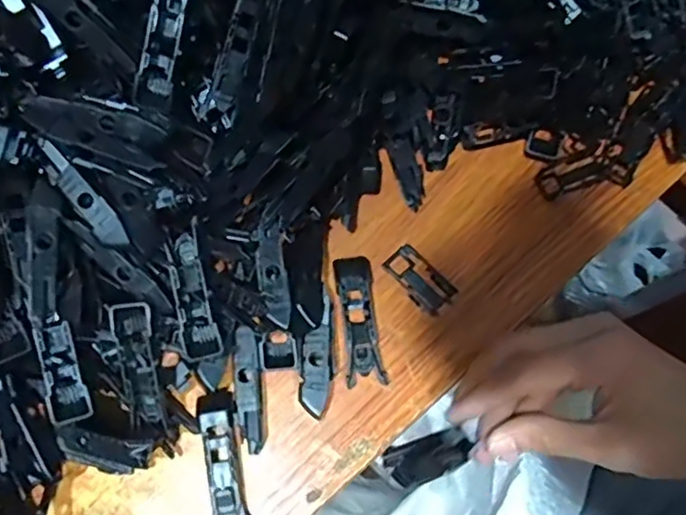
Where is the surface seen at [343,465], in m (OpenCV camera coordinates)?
(0.000, 0.106, 0.316)

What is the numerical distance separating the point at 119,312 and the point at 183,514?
0.109m

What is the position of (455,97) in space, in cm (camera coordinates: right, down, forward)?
(6.2, -8.9, 35.3)

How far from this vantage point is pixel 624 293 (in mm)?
855

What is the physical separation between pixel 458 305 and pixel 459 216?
0.168ft

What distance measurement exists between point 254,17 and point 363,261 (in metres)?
0.136

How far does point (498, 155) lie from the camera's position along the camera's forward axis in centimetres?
36.6

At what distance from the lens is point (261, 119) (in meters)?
0.302

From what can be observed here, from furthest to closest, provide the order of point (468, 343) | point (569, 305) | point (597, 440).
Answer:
point (569, 305) → point (468, 343) → point (597, 440)

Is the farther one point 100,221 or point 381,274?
point 381,274

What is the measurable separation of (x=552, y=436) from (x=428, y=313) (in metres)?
0.089

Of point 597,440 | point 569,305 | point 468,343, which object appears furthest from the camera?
point 569,305

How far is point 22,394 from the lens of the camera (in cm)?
29.6

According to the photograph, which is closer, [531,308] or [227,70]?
[227,70]

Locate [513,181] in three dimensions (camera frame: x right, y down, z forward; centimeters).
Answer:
(9.7, -4.3, 36.4)

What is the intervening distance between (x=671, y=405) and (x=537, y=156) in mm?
154

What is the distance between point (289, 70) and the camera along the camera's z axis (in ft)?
0.993

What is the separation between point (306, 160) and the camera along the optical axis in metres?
0.314

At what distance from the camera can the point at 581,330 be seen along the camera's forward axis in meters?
0.290

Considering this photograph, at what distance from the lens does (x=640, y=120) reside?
0.363 meters

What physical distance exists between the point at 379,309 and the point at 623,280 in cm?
63.8

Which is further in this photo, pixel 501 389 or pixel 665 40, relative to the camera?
pixel 665 40

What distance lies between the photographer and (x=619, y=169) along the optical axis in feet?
1.171
